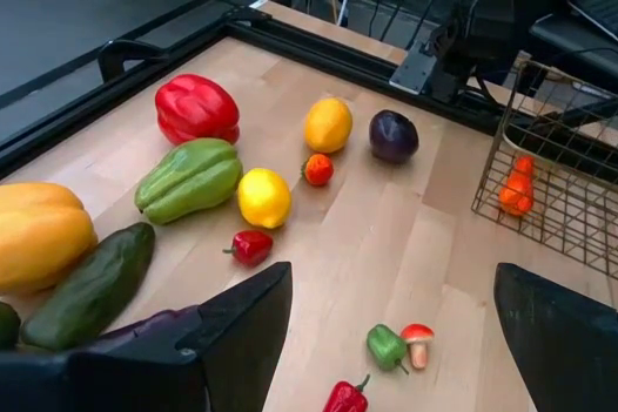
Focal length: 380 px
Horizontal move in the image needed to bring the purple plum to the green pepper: left.
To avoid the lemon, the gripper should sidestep right.
